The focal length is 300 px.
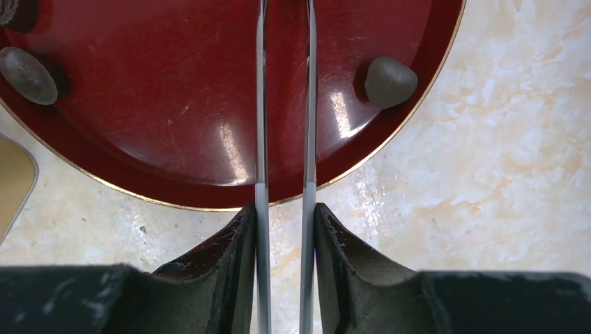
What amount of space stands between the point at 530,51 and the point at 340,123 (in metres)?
0.145

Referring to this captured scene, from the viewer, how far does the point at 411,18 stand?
200 mm

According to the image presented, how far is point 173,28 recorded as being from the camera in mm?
196

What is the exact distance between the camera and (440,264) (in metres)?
0.249

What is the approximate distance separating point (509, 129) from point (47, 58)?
0.327 m

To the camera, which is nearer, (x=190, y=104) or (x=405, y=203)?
(x=190, y=104)

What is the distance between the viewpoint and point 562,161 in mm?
232

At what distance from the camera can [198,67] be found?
202 millimetres

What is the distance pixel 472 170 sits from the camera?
231 millimetres

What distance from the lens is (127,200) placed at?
0.740 ft

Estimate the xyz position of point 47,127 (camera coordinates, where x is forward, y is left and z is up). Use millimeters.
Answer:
(191, 159, 27)

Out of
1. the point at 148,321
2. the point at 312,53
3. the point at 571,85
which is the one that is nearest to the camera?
the point at 148,321

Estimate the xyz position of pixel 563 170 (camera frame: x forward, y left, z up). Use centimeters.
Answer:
(23.4, -21.0, -0.1)

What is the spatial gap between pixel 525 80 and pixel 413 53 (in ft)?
0.291

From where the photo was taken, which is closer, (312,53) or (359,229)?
(312,53)

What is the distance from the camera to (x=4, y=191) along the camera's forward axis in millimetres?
194

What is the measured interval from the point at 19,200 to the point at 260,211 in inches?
7.93
